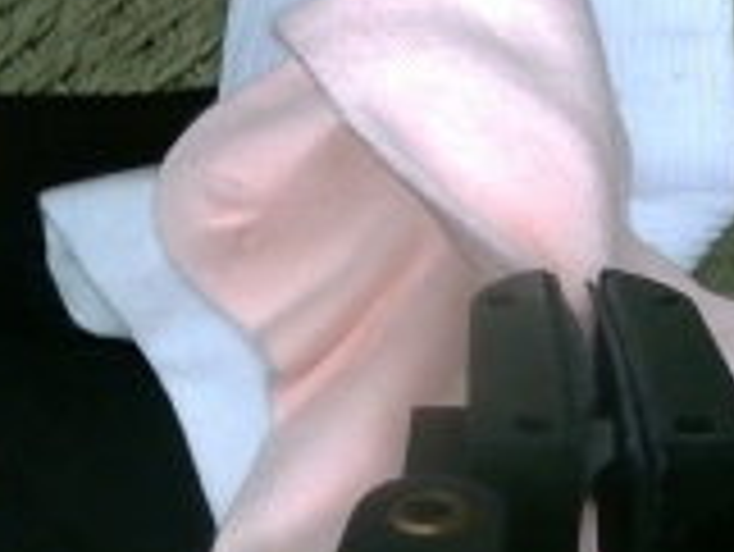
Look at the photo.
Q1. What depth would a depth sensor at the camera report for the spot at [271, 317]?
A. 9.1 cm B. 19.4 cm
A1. B

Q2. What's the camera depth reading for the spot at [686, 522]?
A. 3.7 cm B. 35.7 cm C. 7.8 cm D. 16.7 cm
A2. C

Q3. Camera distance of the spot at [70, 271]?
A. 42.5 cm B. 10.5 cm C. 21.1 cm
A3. C

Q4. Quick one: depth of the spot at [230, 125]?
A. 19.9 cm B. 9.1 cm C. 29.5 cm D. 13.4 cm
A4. A

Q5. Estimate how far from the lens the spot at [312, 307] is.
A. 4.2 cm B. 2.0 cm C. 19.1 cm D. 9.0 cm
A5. C

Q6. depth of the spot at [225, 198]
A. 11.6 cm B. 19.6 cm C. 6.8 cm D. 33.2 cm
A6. B

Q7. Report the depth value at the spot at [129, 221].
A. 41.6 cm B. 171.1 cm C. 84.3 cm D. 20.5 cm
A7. D

